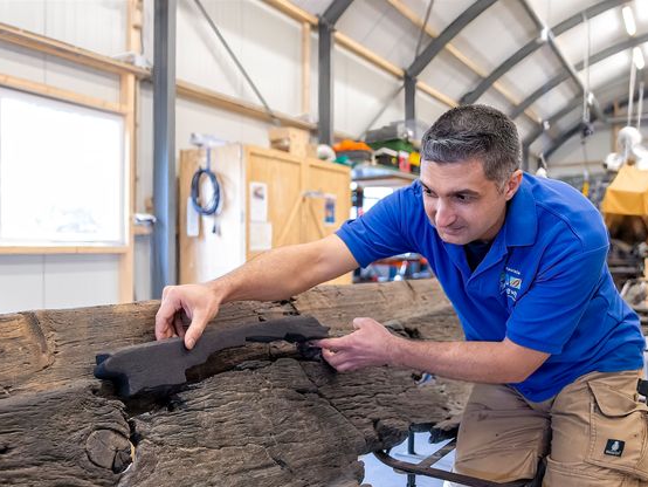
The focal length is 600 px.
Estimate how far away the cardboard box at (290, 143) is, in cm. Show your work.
Opposite edges: (268, 136), (313, 146)
Actual size ≈ 43.2 cm
Size in the image = sqrt((313 - 268)^2 + (146 - 136)^2) = 46 px
Depth = focal length * actual size / size in the image = 600 * 43.2 / 46 = 563.5 cm
